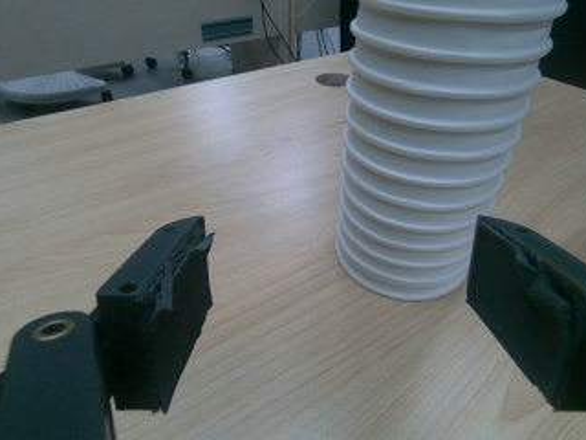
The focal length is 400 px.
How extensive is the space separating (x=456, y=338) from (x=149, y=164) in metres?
0.283

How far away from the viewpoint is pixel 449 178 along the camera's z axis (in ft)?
0.599

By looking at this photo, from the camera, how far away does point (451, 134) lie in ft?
0.558

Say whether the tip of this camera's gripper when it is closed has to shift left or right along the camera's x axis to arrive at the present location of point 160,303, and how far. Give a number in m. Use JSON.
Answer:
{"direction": "left", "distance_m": 0.035}

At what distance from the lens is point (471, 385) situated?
0.195 metres

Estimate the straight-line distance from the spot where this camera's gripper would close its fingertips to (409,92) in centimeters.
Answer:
8.7

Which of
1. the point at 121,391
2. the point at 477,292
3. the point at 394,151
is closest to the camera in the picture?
the point at 121,391

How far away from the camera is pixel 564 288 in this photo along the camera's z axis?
0.071 metres

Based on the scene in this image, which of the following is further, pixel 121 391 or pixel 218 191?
pixel 218 191

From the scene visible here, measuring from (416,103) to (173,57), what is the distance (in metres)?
2.453

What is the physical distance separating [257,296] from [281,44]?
1.650 metres

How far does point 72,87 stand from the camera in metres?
1.767

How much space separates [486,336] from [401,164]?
11.1 cm

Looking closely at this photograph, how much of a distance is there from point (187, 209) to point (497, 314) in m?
0.251

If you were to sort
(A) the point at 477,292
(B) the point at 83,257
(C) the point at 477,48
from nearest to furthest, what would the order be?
1. (A) the point at 477,292
2. (C) the point at 477,48
3. (B) the point at 83,257

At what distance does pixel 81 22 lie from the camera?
50.17 inches

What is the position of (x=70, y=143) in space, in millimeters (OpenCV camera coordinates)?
(-215, -73, 384)

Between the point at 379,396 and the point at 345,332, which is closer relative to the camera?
the point at 379,396

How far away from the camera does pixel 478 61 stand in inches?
5.90

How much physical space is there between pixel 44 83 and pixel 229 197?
1.885m

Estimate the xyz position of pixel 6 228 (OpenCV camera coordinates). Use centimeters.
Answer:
(-20.7, 0.6, 28.7)

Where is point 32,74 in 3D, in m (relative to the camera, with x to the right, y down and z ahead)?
(-0.846, -0.472, 1.287)

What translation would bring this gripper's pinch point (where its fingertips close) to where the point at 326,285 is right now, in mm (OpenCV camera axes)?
(10, 33, 133)

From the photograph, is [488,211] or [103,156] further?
[103,156]

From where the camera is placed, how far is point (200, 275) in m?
0.092

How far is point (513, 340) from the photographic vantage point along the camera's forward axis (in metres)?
0.084

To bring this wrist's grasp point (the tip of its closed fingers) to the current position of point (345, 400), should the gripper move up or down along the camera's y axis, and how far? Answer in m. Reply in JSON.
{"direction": "down", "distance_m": 0.079}
